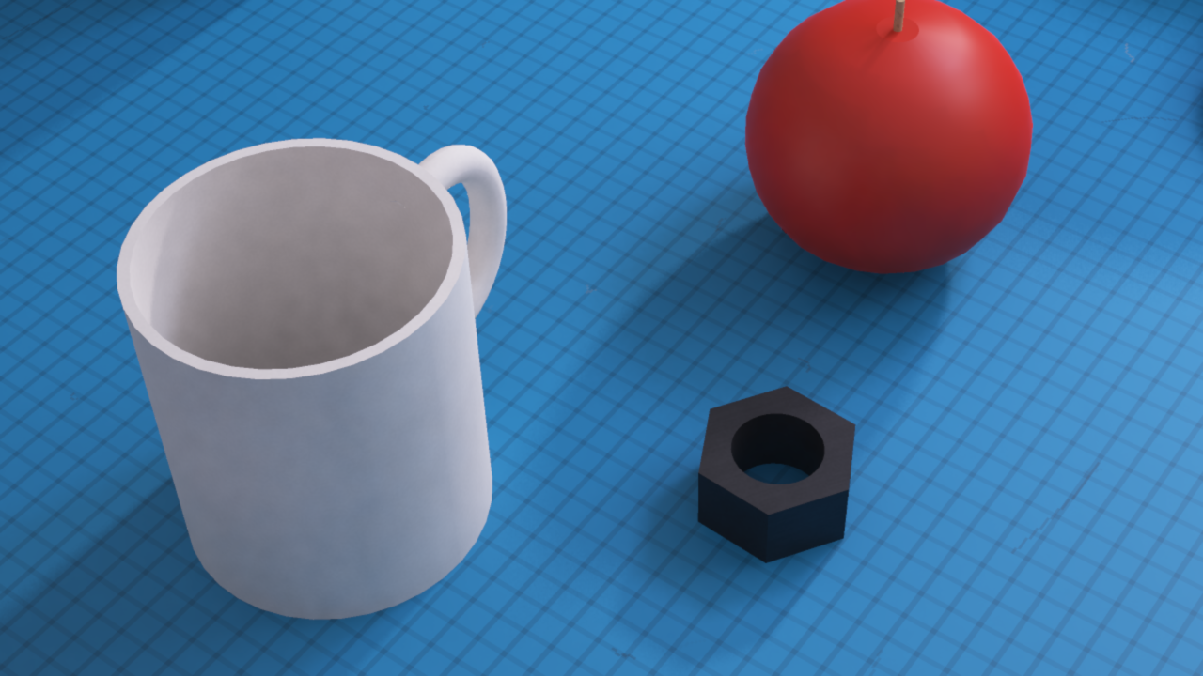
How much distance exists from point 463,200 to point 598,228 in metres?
0.044

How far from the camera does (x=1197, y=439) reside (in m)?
0.534

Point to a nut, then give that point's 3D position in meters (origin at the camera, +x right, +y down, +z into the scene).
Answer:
(775,440), at (0.047, 0.028, 0.526)

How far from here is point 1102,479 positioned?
0.526 m

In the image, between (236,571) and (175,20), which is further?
(175,20)

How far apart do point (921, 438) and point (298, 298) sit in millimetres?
173

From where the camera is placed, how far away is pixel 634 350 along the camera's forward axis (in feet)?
1.849

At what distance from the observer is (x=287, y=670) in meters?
0.491

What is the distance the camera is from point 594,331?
569mm

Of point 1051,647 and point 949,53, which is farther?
point 949,53

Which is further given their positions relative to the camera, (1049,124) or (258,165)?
(1049,124)

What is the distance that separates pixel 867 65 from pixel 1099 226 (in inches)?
4.18

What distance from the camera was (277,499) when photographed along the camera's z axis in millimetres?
467

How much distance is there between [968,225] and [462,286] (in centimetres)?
15.9

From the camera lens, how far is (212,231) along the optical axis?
1.633ft

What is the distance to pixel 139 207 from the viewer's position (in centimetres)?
61.2

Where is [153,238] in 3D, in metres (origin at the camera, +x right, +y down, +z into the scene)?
(-0.109, -0.024, 0.478)

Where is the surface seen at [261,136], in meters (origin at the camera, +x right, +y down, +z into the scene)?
(-0.110, -0.065, 0.634)
